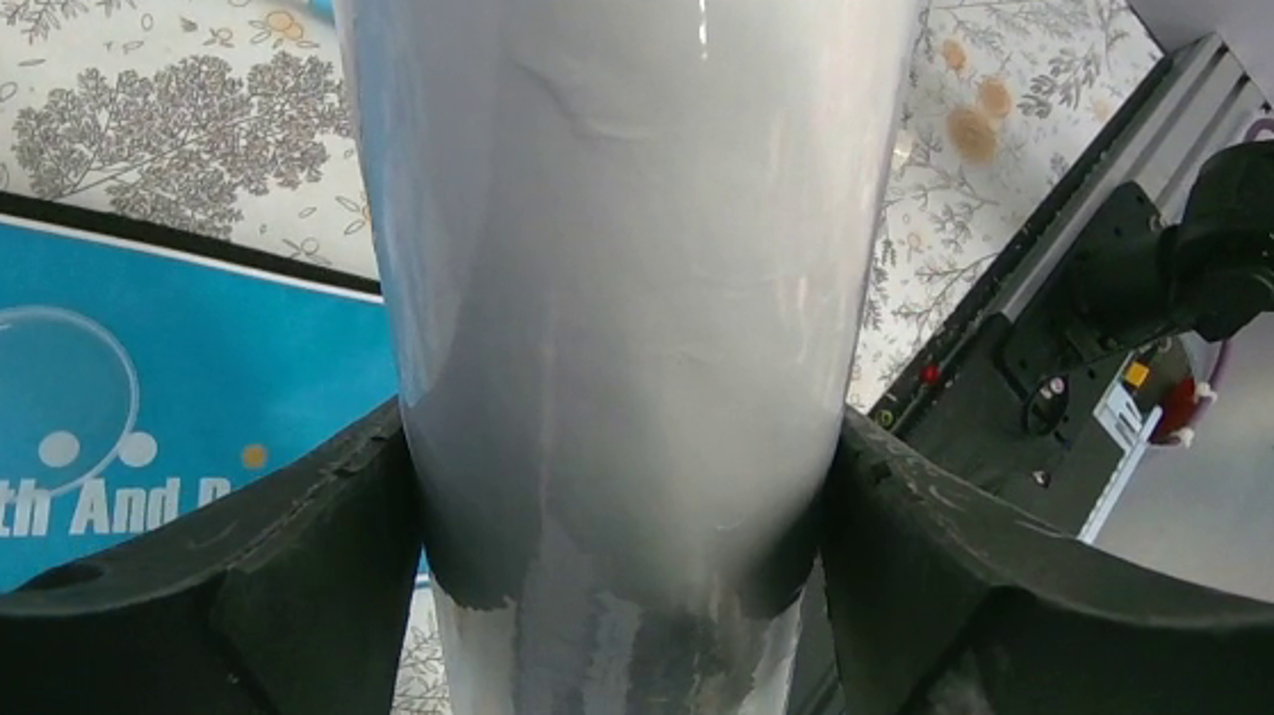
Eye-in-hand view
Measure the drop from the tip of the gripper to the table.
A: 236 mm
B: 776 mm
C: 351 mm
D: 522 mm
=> A
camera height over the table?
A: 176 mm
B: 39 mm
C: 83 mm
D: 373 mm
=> D
